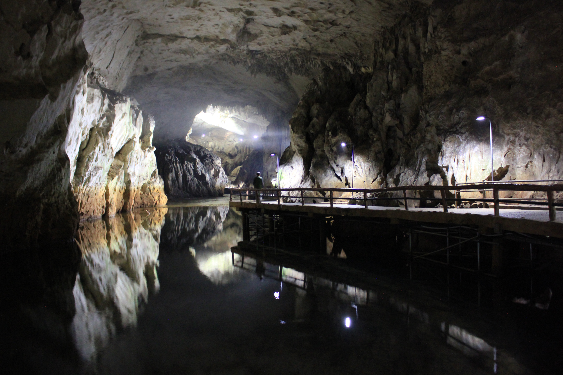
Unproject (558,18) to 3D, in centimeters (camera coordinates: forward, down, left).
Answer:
(874, -426, -700)

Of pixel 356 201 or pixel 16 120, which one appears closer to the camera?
pixel 16 120

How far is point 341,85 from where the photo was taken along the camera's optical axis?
795 inches

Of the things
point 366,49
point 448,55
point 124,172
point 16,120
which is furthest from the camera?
point 124,172

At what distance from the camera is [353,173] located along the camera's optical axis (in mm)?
16672

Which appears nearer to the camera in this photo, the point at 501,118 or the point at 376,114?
the point at 501,118

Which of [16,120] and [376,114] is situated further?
[376,114]

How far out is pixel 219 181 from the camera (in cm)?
4138

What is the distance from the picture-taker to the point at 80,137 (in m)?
14.3

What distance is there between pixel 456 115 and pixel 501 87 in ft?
4.87

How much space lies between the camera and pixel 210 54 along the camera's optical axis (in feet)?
67.2

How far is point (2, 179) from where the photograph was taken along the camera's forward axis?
922 centimetres

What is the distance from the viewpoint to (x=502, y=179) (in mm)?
9539

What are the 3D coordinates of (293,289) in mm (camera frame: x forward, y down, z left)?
(7309, 2157, -258)

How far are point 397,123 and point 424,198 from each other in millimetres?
6844

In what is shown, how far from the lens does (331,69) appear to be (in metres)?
20.3

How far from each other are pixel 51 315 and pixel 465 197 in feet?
34.4

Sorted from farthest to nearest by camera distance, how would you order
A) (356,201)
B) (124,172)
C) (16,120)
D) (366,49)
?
(124,172)
(366,49)
(356,201)
(16,120)

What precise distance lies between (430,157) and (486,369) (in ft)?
29.1

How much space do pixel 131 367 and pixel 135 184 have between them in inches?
862

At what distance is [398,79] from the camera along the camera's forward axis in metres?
14.6

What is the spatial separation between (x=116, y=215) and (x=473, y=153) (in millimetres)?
19127

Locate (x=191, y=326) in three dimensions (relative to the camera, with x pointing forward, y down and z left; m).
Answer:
(5.48, 2.20, 1.42)
